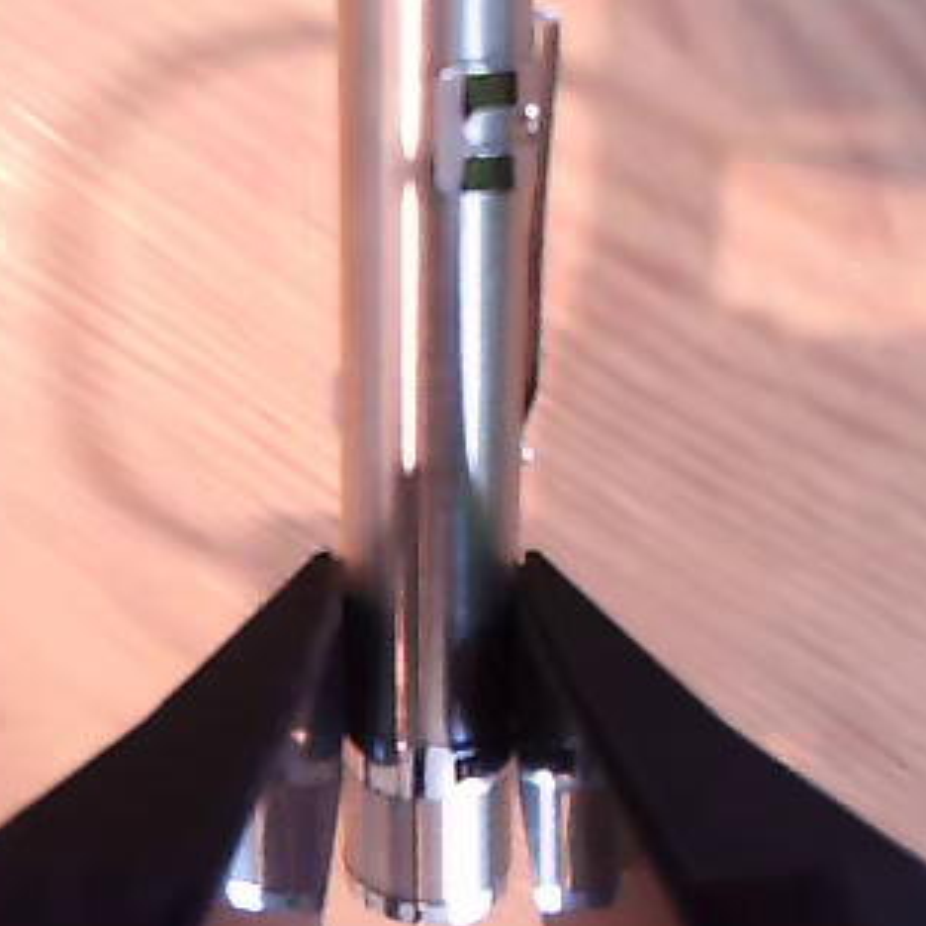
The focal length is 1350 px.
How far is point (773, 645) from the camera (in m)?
0.196
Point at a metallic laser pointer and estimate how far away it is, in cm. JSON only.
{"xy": [449, 54], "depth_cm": 10.6}
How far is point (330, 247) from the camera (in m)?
0.192
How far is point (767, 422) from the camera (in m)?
0.193
